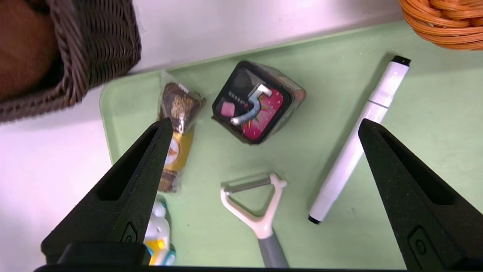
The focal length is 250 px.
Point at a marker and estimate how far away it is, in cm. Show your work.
Location: (378, 104)
Opposite edges: (314, 222), (403, 57)
Size in pixels = sqrt((403 - 314)^2 + (222 - 57)^2) = 187 px
Physical size ≈ 15.0 cm
Distance from the camera = focal length * physical size / size in pixels = 250 * 15.0 / 187 = 20.1 cm
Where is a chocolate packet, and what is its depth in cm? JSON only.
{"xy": [182, 103], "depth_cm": 22.8}
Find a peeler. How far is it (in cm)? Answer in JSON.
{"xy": [259, 223], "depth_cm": 24.3}
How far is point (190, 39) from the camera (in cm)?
25.1
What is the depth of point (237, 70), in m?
0.151
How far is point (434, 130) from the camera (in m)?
0.191
